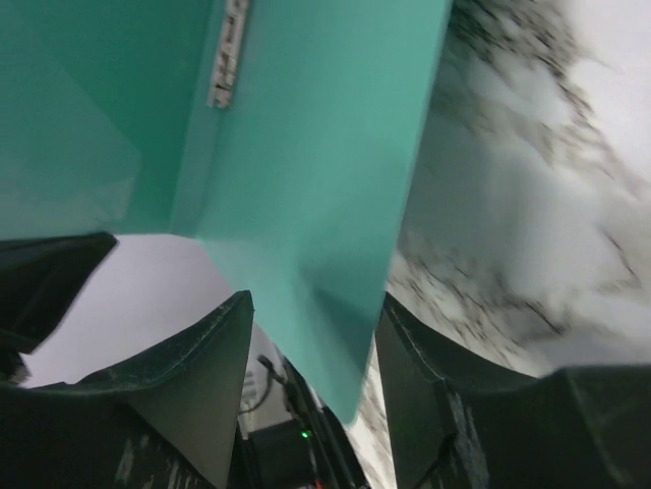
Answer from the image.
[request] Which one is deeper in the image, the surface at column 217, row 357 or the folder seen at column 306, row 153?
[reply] The folder seen at column 306, row 153
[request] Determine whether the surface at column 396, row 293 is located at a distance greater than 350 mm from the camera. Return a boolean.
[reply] False
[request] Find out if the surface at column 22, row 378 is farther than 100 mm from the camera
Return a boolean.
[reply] True
